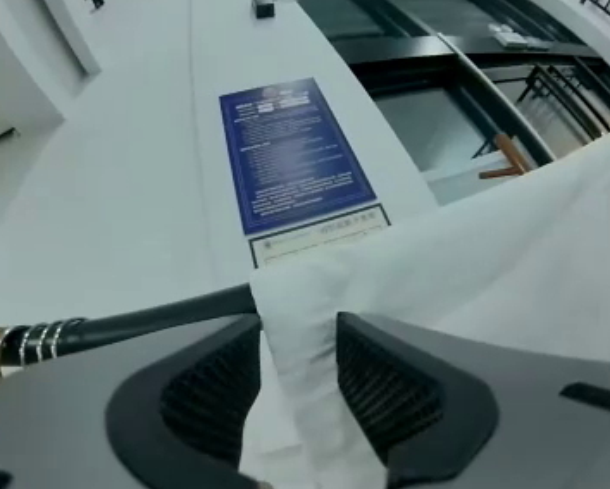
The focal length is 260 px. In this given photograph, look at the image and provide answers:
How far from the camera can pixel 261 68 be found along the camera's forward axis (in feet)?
2.348

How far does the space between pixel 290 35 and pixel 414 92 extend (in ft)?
2.908

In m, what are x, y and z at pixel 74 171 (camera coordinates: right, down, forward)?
(-0.681, -0.183, 0.601)

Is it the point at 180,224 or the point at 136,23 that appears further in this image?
the point at 136,23

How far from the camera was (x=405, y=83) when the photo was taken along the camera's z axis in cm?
127.3

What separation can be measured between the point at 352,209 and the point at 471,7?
3589 millimetres

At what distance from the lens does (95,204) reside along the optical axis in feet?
1.861

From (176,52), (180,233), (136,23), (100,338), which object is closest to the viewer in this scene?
(100,338)

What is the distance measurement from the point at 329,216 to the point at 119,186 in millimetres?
539

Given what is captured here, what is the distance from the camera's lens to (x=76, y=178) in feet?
1.943

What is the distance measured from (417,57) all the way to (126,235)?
1.585m

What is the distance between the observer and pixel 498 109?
1104 mm

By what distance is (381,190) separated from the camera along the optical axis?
57.4cm

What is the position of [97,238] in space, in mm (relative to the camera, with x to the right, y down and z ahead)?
(-498, 6, 538)

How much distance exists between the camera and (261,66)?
719mm

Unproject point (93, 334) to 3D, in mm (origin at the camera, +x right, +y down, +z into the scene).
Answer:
(-117, 57, 125)

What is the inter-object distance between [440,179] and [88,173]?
4.189ft

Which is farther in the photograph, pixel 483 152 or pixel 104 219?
pixel 483 152

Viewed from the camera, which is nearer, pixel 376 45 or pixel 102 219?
pixel 102 219

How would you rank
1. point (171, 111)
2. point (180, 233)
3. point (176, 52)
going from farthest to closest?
point (176, 52), point (171, 111), point (180, 233)

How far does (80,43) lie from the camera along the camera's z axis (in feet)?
2.075

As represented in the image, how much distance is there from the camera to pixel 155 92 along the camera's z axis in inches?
27.38

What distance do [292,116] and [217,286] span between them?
1.538 ft
